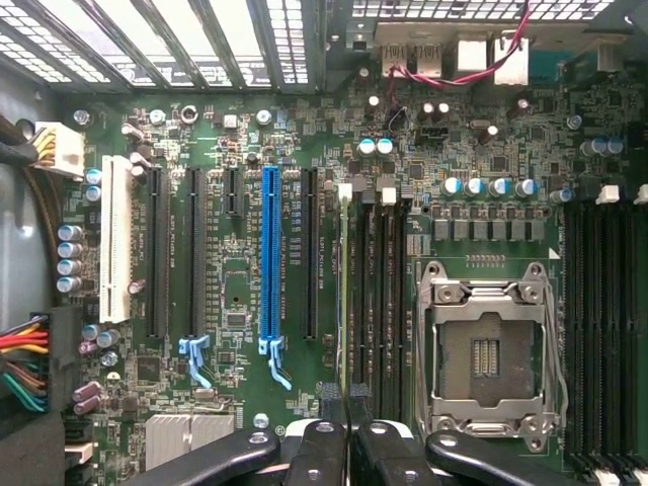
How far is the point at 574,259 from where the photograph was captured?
8.56 inches

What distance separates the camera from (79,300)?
0.715ft

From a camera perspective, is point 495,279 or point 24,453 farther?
point 495,279

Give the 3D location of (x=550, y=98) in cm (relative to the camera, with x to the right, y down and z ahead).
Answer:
(12.8, -8.4, 22.2)

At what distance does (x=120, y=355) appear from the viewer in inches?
8.61

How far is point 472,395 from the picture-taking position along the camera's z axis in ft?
0.708

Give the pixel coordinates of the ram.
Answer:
(344, 294)

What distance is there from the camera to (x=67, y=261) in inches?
8.29

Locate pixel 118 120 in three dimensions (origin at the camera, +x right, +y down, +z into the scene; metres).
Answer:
(-0.114, -0.071, 0.221)

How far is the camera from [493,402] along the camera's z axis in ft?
0.708

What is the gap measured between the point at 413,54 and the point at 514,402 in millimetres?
195

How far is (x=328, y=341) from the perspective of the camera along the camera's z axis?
0.219 meters

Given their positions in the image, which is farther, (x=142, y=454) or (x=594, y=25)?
(x=142, y=454)

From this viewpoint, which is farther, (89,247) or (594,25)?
(89,247)

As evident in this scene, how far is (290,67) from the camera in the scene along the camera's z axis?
0.191 metres

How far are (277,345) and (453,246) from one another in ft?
0.359

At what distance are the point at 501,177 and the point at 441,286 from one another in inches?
2.74

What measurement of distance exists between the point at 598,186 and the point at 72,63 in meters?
0.270
